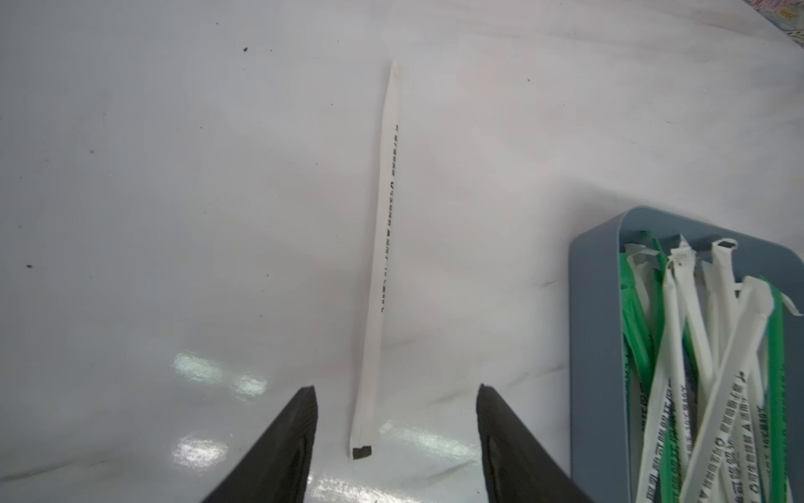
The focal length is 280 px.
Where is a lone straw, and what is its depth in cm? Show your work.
Location: (380, 243)
Edges: (359, 458), (398, 68)
Size in pixels = sqrt((398 - 359)^2 + (458 - 68)^2) = 392 px
Physical size ≈ 22.4 cm
Distance = focal length * physical size / size in pixels = 280 * 22.4 / 392 = 16.0 cm
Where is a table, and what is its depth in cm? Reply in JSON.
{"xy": [174, 218], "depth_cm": 14.5}
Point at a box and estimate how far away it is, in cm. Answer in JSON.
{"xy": [596, 305], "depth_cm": 17.4}
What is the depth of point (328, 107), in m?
0.18
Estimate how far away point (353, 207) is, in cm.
16.9
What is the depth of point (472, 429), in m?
0.17
